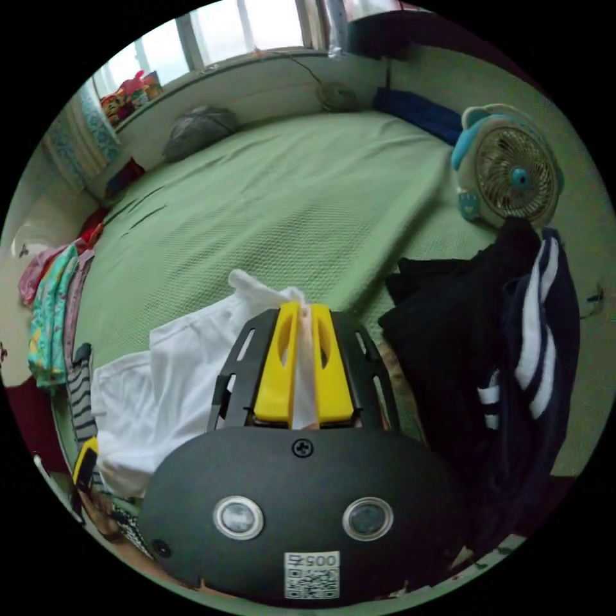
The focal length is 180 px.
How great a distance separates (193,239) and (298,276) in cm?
24.3

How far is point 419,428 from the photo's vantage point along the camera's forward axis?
15.9 centimetres

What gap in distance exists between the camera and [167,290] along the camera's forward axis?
0.258m

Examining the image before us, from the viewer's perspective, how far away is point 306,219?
0.269 meters

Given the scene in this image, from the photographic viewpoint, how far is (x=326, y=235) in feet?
0.835

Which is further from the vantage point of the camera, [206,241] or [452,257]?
[206,241]

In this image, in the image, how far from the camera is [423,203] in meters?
0.237

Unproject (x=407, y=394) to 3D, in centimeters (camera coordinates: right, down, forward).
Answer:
(11.0, 9.1, 17.0)

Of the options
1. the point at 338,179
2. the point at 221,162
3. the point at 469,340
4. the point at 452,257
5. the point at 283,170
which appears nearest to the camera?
the point at 469,340

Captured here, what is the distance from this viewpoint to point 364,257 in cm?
22.0

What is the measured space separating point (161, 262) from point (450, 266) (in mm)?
498

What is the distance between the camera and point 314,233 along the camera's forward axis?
0.259 metres

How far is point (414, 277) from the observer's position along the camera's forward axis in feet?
0.631

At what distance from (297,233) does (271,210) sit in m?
0.083

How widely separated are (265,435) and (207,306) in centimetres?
24.0

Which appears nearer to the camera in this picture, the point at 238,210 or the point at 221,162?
the point at 238,210

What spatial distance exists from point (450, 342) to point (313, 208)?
0.911ft

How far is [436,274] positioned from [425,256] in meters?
0.048

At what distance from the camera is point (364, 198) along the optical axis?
27.6 cm

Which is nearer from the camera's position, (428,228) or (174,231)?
(428,228)

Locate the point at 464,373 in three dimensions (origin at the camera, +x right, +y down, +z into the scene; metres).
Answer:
(0.111, 0.044, 0.095)

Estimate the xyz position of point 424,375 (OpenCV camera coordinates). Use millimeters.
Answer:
(84, 45, 110)

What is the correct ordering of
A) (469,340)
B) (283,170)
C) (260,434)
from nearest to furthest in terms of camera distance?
(260,434) → (469,340) → (283,170)
